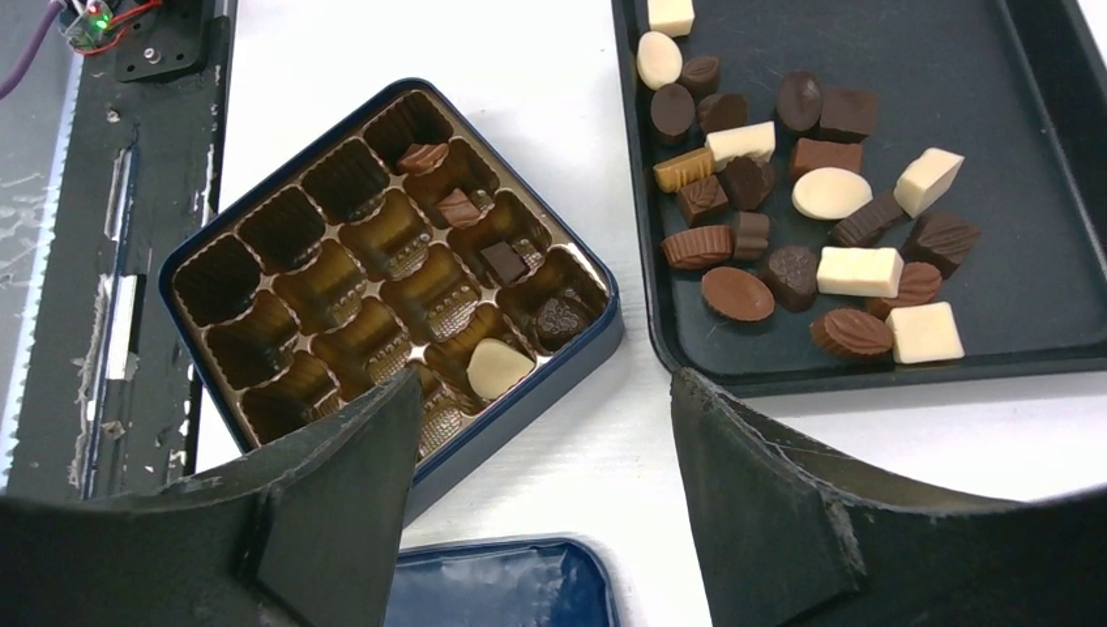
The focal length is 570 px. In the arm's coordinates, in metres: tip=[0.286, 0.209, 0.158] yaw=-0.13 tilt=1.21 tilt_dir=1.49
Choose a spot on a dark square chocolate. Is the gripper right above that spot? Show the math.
Dark square chocolate: at (851, 105)
Going straight down, the gripper lands at: (586, 439)
Offset right in the image ≈ 0.151 m
Offset up in the image ≈ 0.174 m
Image right, in the arm's axes = (cos(yaw), sin(yaw)) = (cos(-0.13), sin(-0.13)) = (0.992, -0.130)
Image up, in the arm's axes = (-sin(yaw), cos(yaw)) = (0.130, 0.992)
Move = offset right × image right + offset up × image up = 0.151 × (0.992, -0.130) + 0.174 × (0.130, 0.992) = (0.172, 0.153) m
New position = tip + move = (0.286, 0.209) + (0.172, 0.153) = (0.458, 0.362) m
Distance to move = √(0.172² + 0.153²) = 0.230 m
Lined up (within 0.02 m)? 0.230 ≥ 0.02, so no
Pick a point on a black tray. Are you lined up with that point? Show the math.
Black tray: at (982, 68)
Going straight down, the gripper lands at: (586, 439)
Offset right in the image ≈ 0.231 m
Offset up in the image ≈ 0.203 m
Image right, in the arm's axes = (cos(yaw), sin(yaw)) = (cos(-0.13), sin(-0.13)) = (0.992, -0.130)
Image up, in the arm's axes = (-sin(yaw), cos(yaw)) = (0.130, 0.992)
Move = offset right × image right + offset up × image up = 0.231 × (0.992, -0.130) + 0.203 × (0.130, 0.992) = (0.256, 0.171) m
New position = tip + move = (0.286, 0.209) + (0.256, 0.171) = (0.542, 0.380) m
Distance to move = √(0.256² + 0.171²) = 0.308 m
Lined up (within 0.02 m)? 0.308 ≥ 0.02, so no
